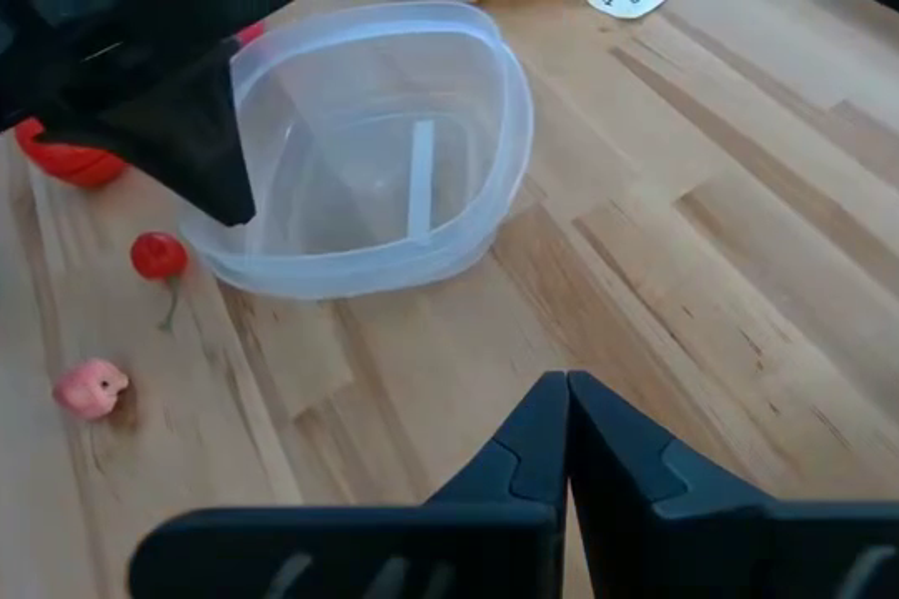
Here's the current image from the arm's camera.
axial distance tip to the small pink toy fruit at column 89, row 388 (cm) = 13.3
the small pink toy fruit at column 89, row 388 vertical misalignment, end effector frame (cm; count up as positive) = -7.4
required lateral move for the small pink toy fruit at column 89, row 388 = left
